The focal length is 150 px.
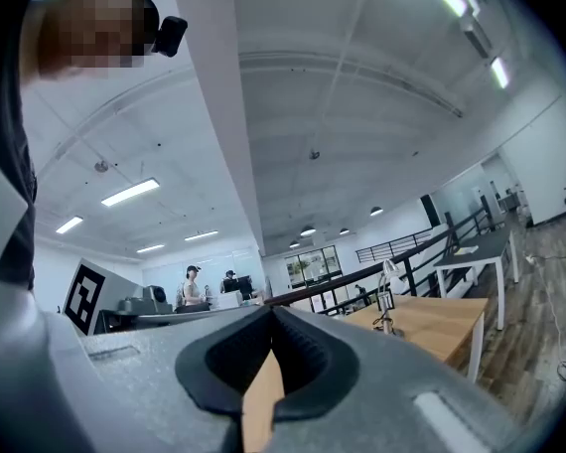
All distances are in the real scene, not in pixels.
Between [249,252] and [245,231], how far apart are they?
859mm

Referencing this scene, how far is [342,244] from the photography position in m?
7.630

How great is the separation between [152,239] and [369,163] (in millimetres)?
8424

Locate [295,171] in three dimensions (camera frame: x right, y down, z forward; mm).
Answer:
(342, -1484, 3901)

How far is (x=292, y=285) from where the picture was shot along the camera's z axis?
6878 millimetres

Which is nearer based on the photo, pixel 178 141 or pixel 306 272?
pixel 178 141

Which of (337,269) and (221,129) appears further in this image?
(337,269)

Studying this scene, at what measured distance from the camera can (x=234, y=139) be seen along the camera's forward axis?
93.5 centimetres

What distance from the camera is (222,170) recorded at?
315.7cm

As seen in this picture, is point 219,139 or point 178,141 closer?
point 219,139

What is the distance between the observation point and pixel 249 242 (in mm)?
5672

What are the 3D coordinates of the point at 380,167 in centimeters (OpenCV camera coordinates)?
(340.1, -205.4, 455.4)

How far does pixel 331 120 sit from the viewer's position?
254.9 centimetres

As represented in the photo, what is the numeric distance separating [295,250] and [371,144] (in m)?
5.594

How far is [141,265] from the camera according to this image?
4.594 meters

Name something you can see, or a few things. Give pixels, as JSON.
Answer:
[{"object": "lamp", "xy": [385, 299]}]

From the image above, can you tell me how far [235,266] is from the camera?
524.3 centimetres

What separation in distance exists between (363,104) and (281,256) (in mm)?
6644
